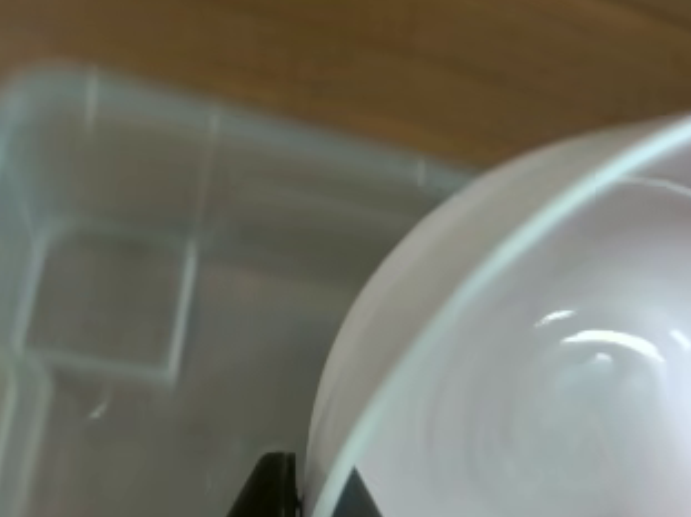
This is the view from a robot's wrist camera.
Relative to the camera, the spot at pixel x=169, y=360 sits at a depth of 35.5 centimeters.
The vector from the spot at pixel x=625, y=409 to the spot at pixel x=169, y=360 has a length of 26.0 centimeters.
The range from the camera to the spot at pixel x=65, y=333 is 34.0 centimeters.
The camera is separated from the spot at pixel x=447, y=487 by 13.2 centimeters.
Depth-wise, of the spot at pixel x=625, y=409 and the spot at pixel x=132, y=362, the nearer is the spot at pixel x=625, y=409.
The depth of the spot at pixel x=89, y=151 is 26.7 centimeters.
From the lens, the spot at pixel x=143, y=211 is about 33.3 centimeters away.
